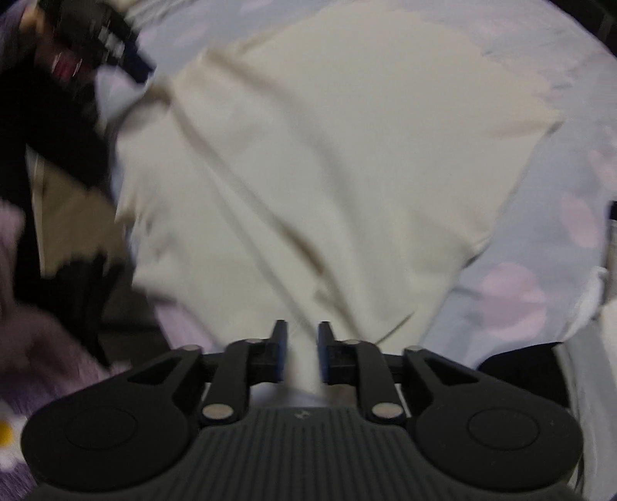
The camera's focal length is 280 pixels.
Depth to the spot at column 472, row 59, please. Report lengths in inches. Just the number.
11.6
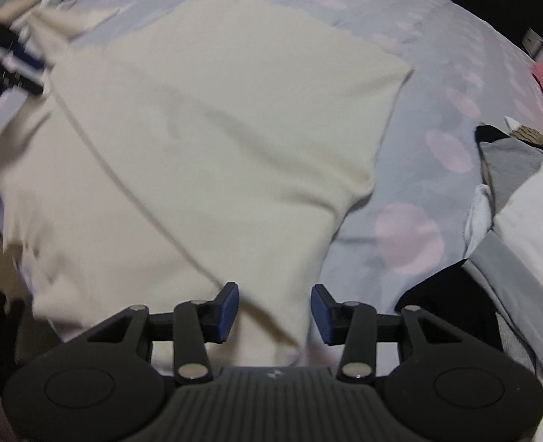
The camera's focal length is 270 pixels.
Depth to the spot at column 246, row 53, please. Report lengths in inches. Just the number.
12.6
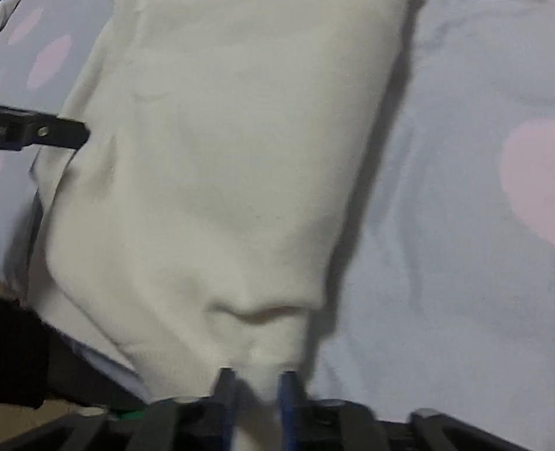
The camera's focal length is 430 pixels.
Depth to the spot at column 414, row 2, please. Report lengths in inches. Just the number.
9.5
